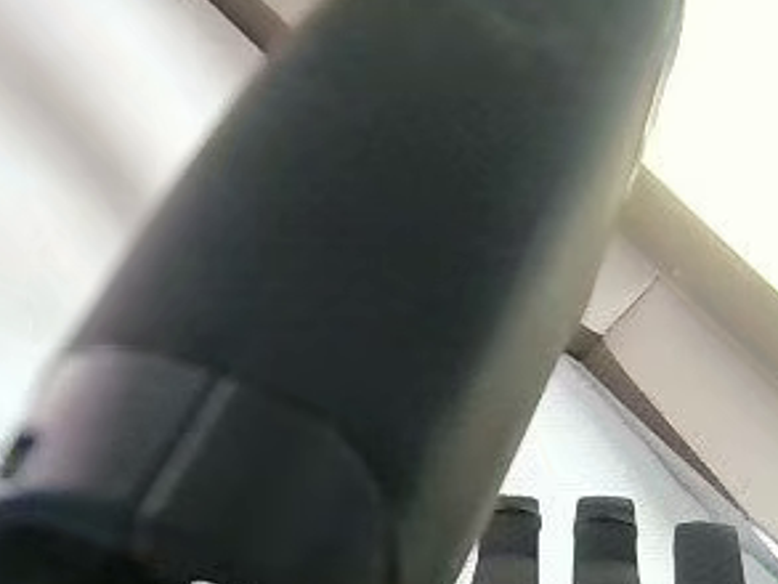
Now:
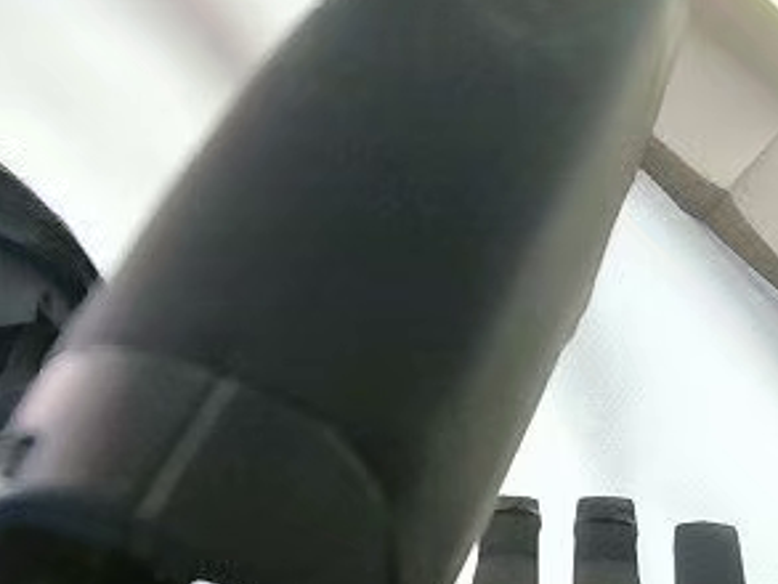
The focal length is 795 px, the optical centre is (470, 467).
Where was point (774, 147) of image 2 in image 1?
[643, 300]
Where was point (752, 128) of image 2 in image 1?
[625, 283]
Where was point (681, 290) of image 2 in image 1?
[554, 430]
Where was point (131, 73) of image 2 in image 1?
[4, 184]
